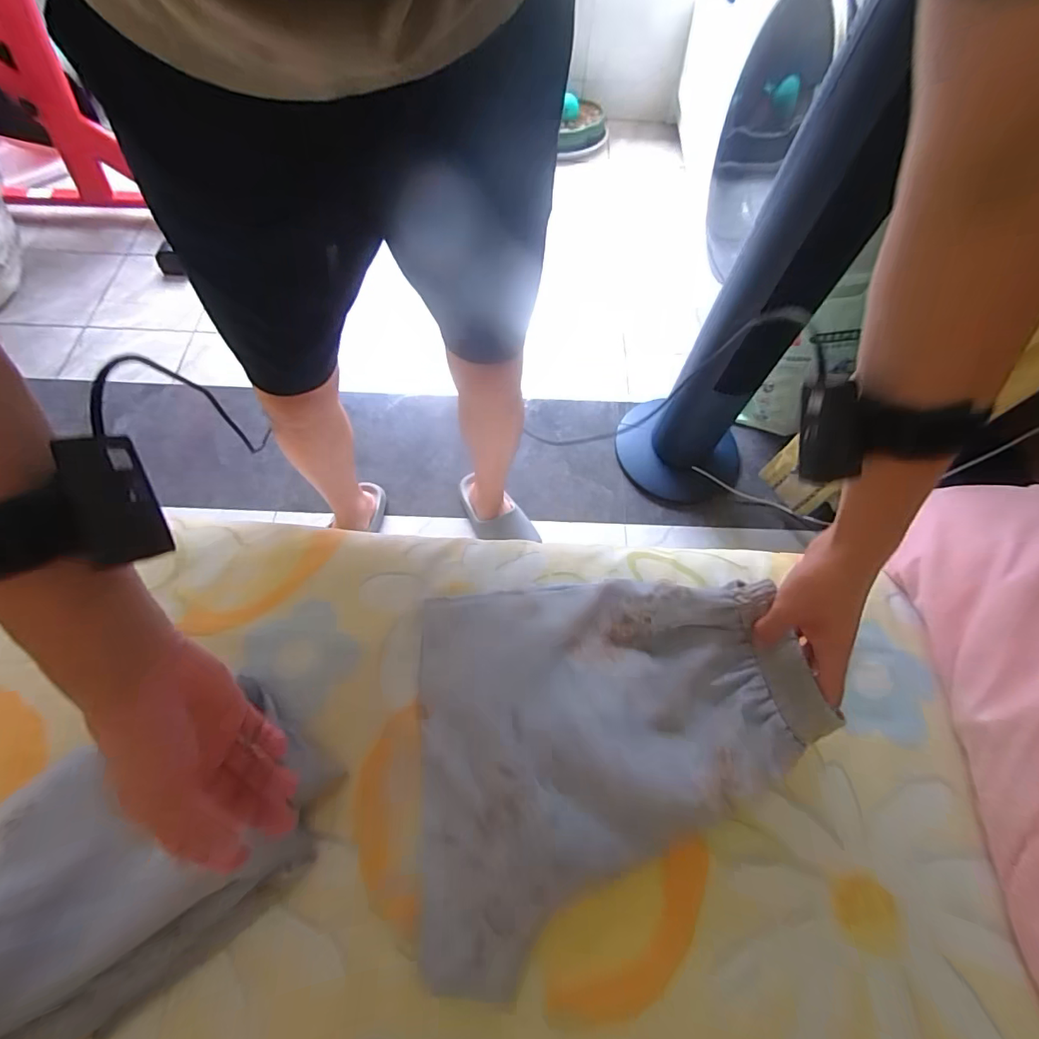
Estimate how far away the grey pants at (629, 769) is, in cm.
42.8
